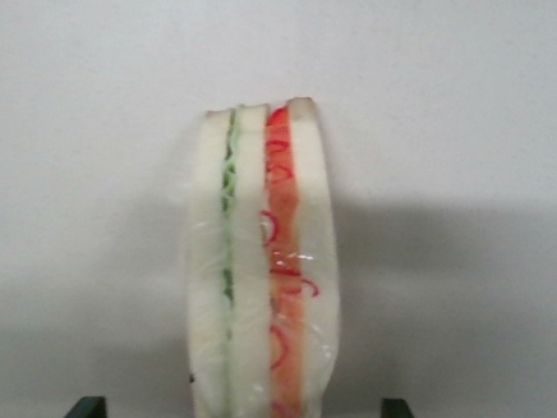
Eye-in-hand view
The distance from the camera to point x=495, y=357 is 9.3 inches.
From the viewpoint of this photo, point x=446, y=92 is 8.4 inches away.
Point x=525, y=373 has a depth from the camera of 9.4 inches.
